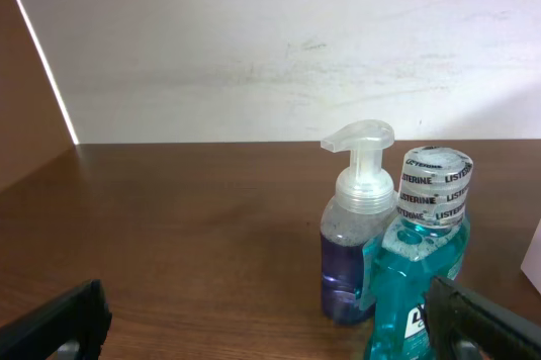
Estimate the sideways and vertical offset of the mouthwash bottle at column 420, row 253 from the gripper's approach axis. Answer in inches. 3.0 in right; 1.3 in down
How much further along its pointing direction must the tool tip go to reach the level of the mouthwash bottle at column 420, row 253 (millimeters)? Roughly 59 mm
